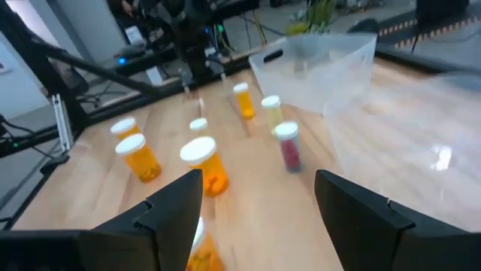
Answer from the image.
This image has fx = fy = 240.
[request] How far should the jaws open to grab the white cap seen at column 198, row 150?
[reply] roughly 0.044 m
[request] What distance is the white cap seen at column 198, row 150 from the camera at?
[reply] Roughly 0.285 m.
